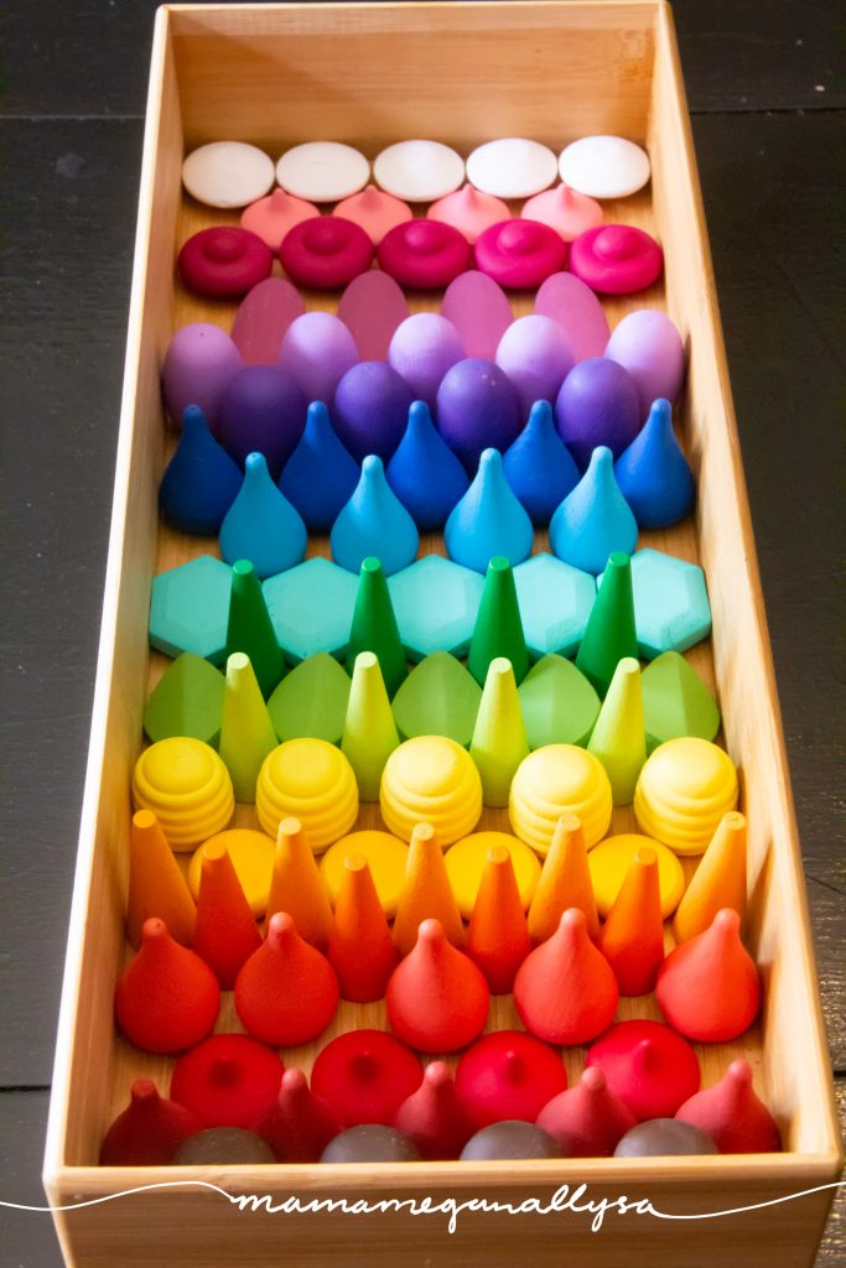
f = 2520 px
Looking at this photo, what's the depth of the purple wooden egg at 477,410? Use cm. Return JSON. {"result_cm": 75.3}
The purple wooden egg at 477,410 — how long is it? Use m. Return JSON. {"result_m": 0.035}
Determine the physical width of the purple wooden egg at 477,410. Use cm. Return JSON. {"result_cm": 2.4}
